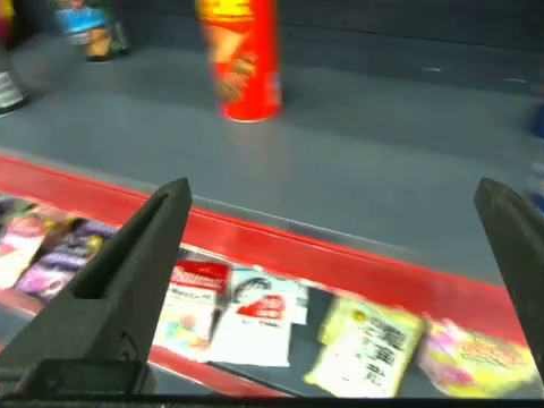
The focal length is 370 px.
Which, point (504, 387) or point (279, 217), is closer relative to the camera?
point (279, 217)

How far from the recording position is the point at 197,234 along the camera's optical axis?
0.33 meters

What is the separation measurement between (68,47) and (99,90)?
0.640ft

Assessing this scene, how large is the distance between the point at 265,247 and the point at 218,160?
0.11 meters

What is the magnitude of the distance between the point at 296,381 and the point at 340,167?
0.42 m

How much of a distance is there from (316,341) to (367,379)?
4.23 inches

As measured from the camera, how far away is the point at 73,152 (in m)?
0.40

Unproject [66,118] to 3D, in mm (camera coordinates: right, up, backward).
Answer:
(-231, 97, -456)

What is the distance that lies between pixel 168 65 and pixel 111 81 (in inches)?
3.12

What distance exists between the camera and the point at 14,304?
810mm

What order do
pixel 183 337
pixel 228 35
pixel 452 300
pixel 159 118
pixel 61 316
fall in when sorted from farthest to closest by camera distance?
1. pixel 183 337
2. pixel 159 118
3. pixel 228 35
4. pixel 452 300
5. pixel 61 316

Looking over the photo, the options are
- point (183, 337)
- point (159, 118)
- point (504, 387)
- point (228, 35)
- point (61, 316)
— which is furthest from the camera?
point (183, 337)

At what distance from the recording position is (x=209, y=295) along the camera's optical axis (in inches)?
27.49

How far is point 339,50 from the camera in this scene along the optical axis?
49.9 cm

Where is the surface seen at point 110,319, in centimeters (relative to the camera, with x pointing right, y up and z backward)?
(-3.2, -2.3, -8.0)

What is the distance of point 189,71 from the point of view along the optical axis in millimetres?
534

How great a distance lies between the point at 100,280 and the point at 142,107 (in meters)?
0.41

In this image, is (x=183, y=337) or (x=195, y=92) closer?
(x=195, y=92)

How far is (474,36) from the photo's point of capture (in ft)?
1.40

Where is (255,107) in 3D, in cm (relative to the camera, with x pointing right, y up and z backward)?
(-1.5, 10.3, -40.8)

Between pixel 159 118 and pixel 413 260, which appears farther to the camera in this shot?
pixel 159 118

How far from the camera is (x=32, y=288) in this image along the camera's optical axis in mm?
792

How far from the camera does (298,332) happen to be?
2.228 feet
